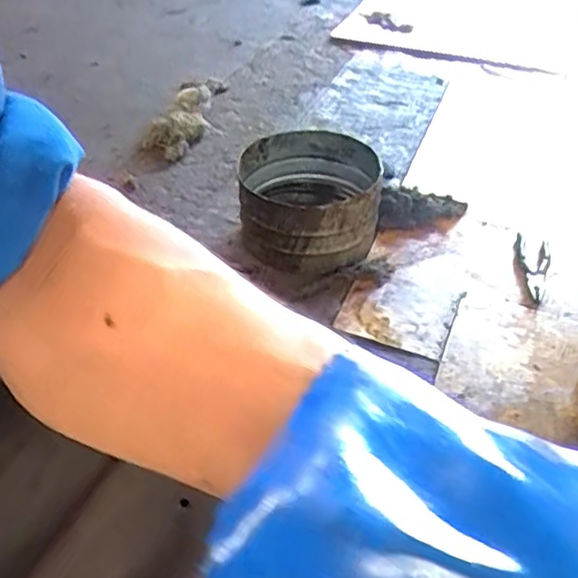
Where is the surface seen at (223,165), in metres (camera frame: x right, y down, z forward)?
(-0.124, -0.232, 1.143)

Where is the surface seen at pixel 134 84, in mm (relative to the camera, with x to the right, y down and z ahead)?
(-328, -435, 1292)

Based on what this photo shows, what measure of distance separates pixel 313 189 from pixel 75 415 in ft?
2.803

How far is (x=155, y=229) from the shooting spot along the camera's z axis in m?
0.263

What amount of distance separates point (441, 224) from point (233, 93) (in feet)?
1.801

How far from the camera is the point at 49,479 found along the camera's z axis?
0.281 metres

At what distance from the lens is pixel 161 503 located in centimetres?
29.3

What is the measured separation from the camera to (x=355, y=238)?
0.935 meters

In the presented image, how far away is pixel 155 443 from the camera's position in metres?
0.213

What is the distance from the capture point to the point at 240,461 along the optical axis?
195 millimetres

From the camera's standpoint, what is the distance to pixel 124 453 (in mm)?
235

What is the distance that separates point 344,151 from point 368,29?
484mm

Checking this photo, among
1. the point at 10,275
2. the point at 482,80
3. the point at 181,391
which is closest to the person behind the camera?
the point at 181,391

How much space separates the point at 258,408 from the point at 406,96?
1.024 m

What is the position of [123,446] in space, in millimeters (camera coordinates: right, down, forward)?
(-62, 59, 229)

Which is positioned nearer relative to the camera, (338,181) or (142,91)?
(338,181)

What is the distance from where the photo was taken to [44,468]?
11.12 inches

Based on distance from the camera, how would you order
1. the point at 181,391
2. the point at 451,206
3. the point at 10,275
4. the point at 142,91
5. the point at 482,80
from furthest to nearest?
the point at 142,91
the point at 482,80
the point at 451,206
the point at 10,275
the point at 181,391

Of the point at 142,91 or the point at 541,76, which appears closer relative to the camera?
the point at 541,76

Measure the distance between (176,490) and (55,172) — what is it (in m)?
0.155

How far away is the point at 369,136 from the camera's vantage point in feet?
3.731

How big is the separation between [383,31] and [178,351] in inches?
46.12

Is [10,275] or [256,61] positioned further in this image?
[256,61]
